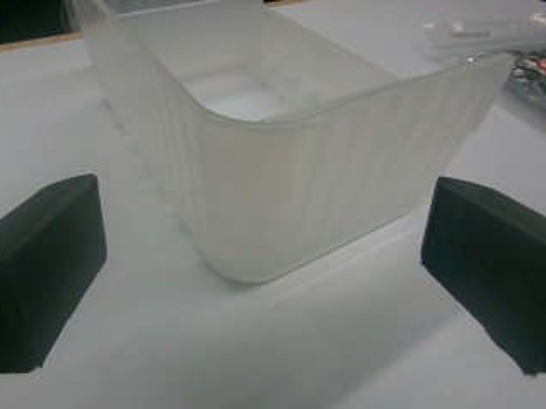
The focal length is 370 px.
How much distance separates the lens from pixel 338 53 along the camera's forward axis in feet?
0.783

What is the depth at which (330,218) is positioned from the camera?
0.153 metres

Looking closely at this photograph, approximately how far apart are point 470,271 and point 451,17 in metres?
0.488

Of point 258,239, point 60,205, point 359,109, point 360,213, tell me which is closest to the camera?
point 60,205

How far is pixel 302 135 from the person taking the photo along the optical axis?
0.102 meters

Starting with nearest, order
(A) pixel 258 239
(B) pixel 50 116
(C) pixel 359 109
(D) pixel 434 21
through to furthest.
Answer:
(C) pixel 359 109
(A) pixel 258 239
(B) pixel 50 116
(D) pixel 434 21

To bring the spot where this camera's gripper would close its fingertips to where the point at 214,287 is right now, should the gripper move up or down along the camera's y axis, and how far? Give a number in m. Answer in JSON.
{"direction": "down", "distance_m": 0.042}

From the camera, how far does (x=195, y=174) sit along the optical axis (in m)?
0.125

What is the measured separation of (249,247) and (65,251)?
7.4cm

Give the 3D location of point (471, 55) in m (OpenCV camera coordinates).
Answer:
(0.197, -0.149, 0.385)

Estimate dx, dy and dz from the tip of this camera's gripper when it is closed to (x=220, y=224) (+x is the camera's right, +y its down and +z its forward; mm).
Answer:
(-14, 12, 24)

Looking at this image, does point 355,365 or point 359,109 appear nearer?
point 359,109

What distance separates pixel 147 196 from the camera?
0.672 feet

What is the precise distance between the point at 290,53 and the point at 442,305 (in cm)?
19.8

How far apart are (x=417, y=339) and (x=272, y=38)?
0.233 m

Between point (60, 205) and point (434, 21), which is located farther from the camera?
point (434, 21)

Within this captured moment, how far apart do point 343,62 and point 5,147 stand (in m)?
0.225

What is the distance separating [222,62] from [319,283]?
0.205 metres

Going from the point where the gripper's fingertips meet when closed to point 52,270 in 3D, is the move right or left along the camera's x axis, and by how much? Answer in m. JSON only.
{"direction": "left", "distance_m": 0.039}

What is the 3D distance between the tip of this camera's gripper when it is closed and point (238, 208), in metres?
0.017

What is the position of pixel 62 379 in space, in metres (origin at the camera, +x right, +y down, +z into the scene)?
(-0.078, 0.065, 0.131)

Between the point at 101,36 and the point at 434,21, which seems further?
the point at 434,21

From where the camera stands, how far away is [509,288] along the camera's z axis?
0.249 ft

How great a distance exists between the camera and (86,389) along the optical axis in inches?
5.07

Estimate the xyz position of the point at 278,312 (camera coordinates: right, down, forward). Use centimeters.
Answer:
(0.2, 4.7, 16.0)

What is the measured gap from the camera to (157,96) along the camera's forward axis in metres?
0.128

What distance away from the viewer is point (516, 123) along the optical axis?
29.6 centimetres
